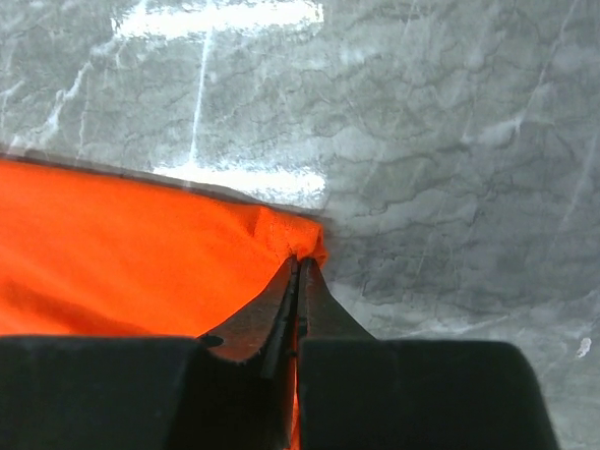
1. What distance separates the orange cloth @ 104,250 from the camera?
0.17 metres.
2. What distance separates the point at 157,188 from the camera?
0.15 metres.
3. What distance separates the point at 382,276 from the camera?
0.15 metres.
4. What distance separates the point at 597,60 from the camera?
0.10 metres.
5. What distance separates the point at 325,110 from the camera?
0.13 metres.
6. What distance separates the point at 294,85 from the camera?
0.13 metres.
